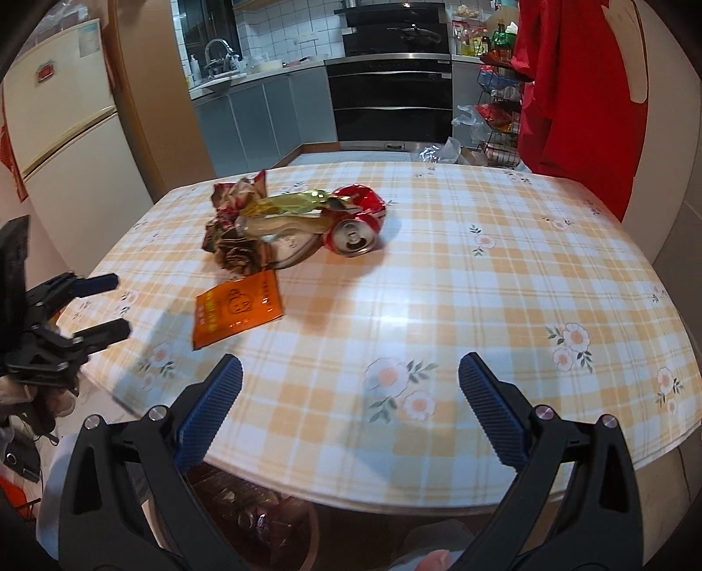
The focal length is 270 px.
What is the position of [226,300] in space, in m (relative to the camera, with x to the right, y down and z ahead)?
(-0.149, 0.023, 0.299)

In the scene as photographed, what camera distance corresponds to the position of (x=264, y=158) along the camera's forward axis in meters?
1.652

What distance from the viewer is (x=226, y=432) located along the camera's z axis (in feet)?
0.649

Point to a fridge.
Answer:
(65,145)

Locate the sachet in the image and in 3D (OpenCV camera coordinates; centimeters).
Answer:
(236, 308), at (-13.3, 3.1, 29.3)

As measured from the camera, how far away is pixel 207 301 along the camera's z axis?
0.296 meters

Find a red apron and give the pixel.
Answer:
(579, 88)

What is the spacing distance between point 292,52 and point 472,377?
9.571 feet

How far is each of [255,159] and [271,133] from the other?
0.276m

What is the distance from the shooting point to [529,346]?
21.9 centimetres

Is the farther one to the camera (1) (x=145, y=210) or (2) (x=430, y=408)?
(1) (x=145, y=210)

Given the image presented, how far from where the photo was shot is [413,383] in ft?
0.711

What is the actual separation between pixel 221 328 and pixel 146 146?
1008 mm

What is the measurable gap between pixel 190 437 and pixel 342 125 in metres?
2.215

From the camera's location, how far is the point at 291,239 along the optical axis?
1.104ft

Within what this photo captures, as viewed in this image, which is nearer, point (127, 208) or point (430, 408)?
point (430, 408)

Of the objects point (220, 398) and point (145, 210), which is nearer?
point (220, 398)

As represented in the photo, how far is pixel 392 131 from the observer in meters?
1.813

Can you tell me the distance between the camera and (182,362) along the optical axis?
25.4 centimetres

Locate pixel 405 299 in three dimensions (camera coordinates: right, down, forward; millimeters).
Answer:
(56, 19, 282)

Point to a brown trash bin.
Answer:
(245, 518)
